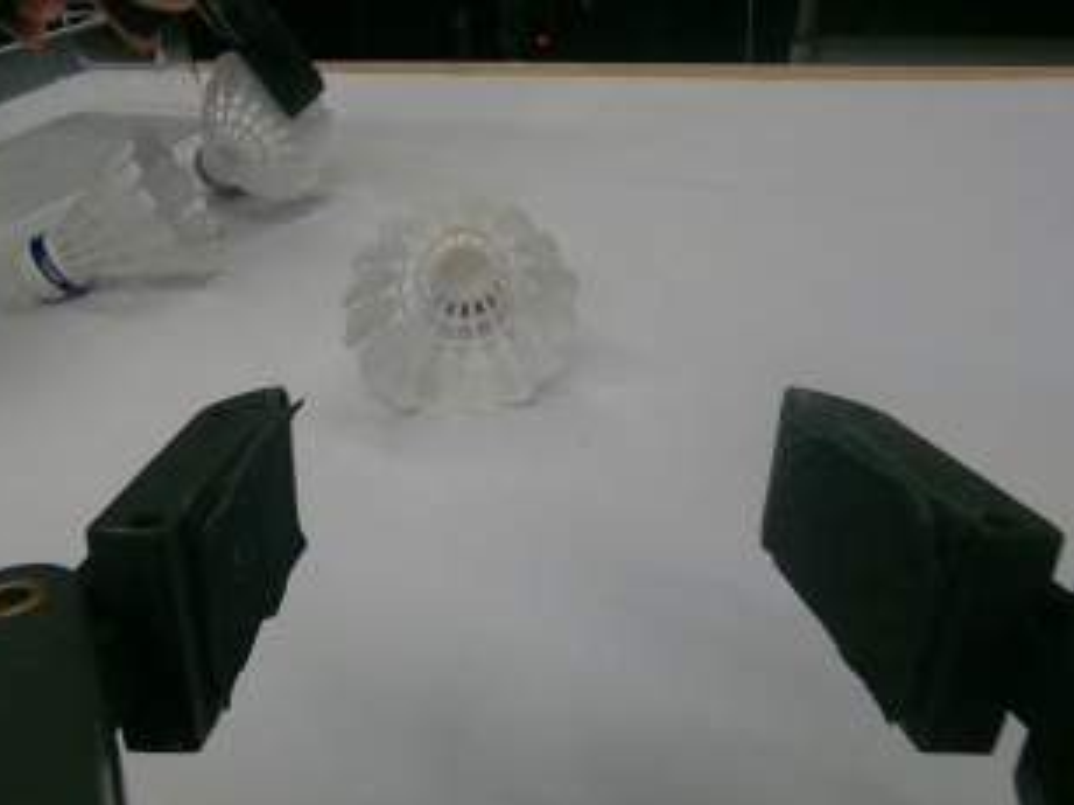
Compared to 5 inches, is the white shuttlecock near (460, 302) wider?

No.

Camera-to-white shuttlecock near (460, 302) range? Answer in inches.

8.8 inches.

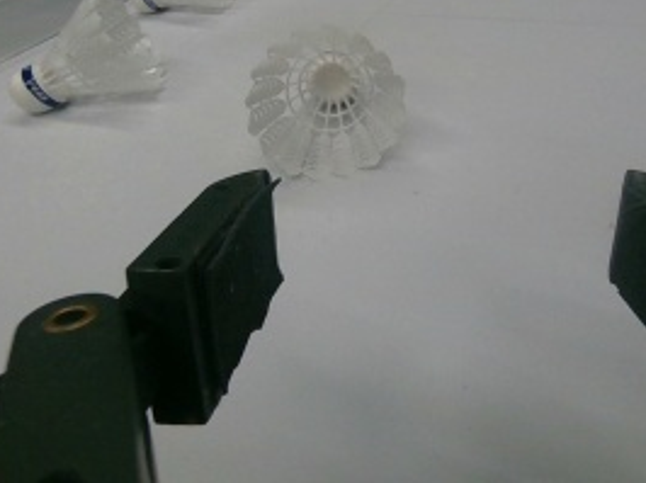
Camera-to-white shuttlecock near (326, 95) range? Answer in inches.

9.0 inches.

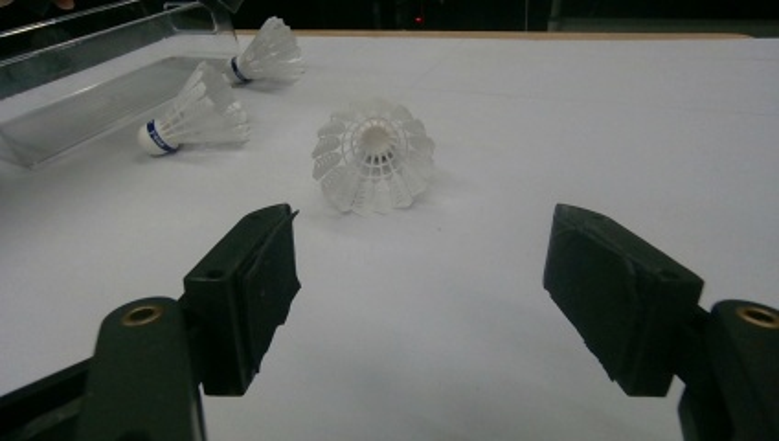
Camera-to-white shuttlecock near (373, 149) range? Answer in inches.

8.8 inches.

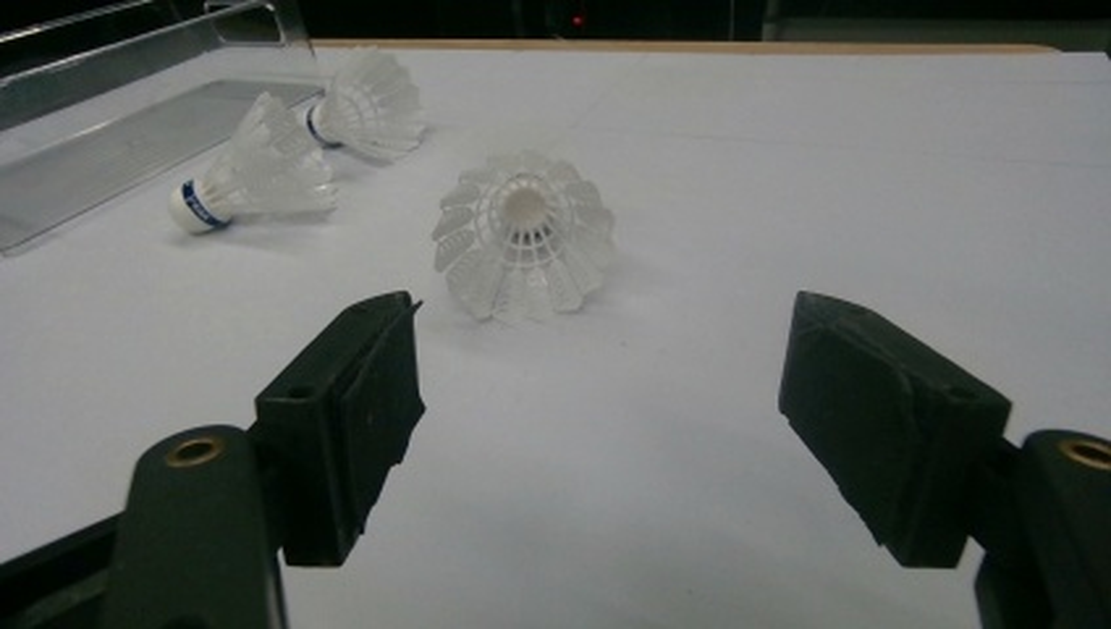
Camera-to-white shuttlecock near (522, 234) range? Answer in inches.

8.3 inches.

